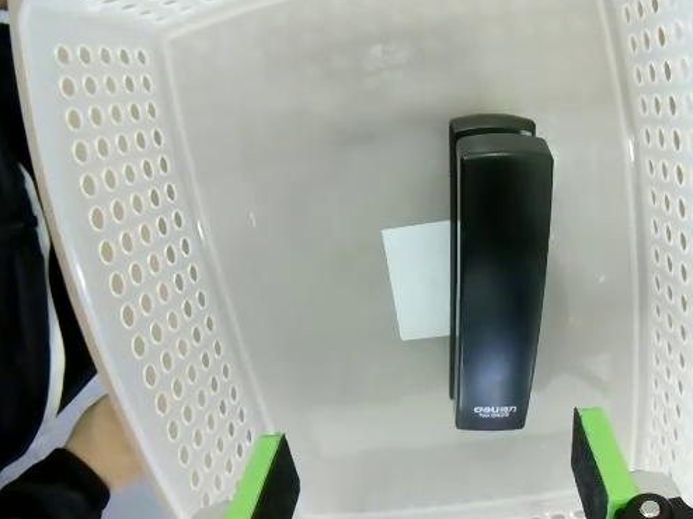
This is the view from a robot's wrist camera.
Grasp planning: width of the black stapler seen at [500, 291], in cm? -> Around 3.1 cm.
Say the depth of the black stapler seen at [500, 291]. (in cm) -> Around 16.2 cm.
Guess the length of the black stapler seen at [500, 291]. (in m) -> Around 0.119 m.
